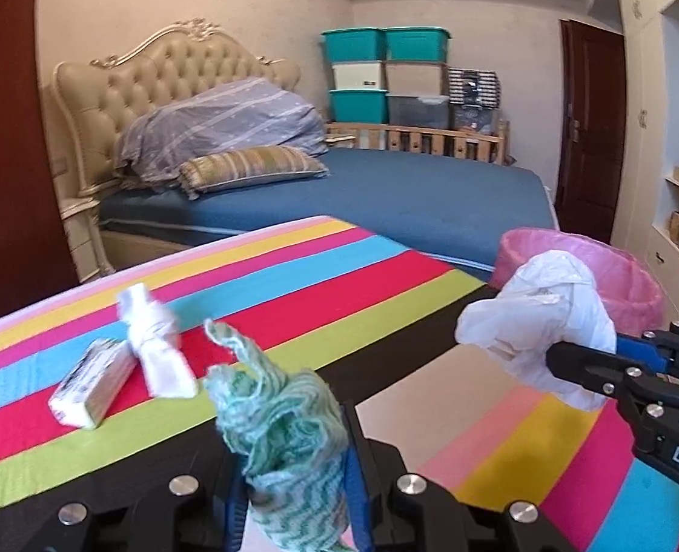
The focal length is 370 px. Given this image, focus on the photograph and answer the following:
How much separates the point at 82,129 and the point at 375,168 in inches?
58.01

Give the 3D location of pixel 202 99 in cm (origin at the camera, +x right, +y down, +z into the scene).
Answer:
(-66.9, -93.0, 167.7)

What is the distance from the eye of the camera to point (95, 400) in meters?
0.197

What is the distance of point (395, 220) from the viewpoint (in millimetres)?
995

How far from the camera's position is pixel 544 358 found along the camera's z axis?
0.511 ft

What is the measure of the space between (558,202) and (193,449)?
163.41 inches

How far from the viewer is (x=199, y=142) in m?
1.593

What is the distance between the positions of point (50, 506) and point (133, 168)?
1.671 m

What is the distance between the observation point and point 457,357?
27.3cm

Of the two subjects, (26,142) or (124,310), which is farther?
(26,142)

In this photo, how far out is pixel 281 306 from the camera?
338mm

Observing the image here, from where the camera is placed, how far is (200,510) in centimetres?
6.2

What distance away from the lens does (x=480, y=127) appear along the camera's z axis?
2949 millimetres

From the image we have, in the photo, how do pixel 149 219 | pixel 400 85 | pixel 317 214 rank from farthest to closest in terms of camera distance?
pixel 400 85
pixel 149 219
pixel 317 214

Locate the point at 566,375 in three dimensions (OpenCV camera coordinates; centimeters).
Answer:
(10.6, 4.2, 14.6)

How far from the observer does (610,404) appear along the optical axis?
219mm

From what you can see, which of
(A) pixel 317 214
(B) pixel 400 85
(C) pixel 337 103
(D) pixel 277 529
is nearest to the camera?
(D) pixel 277 529

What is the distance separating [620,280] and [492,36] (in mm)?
3924

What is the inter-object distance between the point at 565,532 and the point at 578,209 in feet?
13.134

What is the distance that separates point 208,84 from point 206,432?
2.435m

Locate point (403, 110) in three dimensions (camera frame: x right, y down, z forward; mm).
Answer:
(606, -1529, 3186)

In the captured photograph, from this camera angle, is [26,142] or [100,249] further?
[100,249]

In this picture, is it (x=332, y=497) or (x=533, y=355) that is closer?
(x=332, y=497)
